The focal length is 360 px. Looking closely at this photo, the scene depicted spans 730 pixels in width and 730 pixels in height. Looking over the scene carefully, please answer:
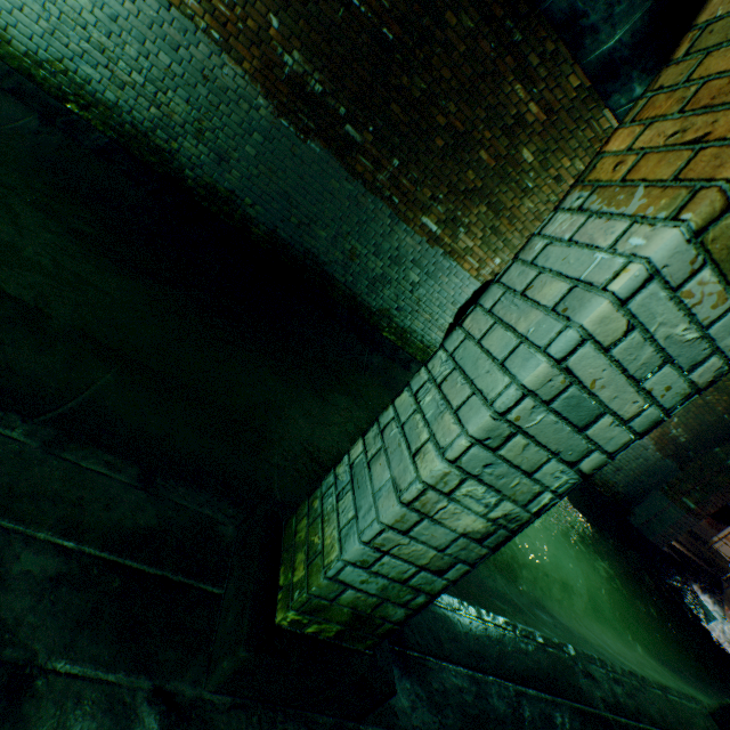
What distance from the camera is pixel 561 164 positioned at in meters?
4.85

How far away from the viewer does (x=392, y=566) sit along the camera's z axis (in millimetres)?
1156

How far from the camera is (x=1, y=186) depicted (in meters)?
3.47

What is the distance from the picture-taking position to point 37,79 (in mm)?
4262

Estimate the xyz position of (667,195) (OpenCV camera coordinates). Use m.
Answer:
(0.68, -0.38, 0.82)

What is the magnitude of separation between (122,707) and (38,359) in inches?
73.2

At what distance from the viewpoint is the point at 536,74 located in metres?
4.16

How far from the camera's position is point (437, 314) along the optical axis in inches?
244

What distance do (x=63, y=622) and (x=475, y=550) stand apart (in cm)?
125

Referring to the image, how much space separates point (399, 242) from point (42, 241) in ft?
13.8

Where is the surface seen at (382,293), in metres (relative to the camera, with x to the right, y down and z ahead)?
(0.29, -1.16, 5.92)

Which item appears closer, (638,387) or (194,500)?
(638,387)

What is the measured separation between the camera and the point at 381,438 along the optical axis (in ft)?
4.25

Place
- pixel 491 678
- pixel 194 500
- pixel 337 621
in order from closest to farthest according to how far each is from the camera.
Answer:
pixel 337 621
pixel 194 500
pixel 491 678

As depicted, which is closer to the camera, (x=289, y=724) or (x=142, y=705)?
(x=142, y=705)

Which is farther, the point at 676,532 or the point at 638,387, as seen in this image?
the point at 676,532

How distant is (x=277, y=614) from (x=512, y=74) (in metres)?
5.55

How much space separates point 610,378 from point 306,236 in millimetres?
5092

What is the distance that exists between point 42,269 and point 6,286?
1.50 feet

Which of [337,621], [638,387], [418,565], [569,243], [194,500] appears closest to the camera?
[638,387]

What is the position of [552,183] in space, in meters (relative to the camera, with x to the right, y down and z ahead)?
(2.60, -2.52, 5.06)

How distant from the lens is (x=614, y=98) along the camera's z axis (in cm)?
296

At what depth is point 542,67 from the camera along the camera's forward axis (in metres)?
4.08
